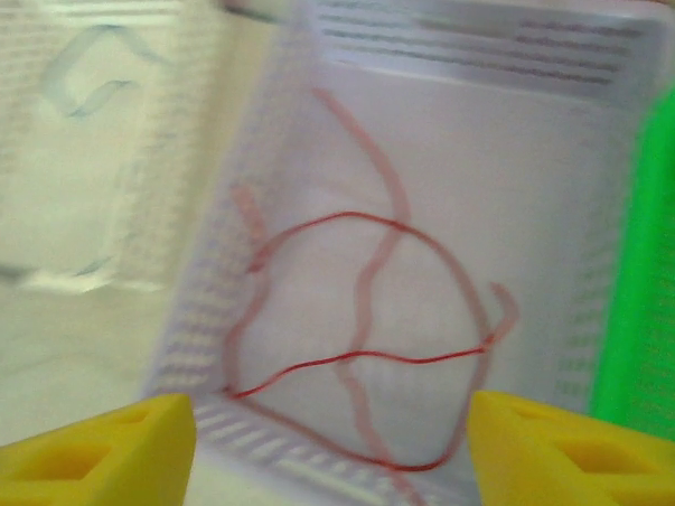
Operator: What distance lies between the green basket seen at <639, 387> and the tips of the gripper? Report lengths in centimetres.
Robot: Approximately 28.1 centimetres.
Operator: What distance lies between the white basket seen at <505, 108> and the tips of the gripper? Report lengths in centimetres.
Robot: Approximately 33.0 centimetres.
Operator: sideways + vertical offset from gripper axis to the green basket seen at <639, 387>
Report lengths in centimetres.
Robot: Right 20.2 centimetres and down 13.1 centimetres.
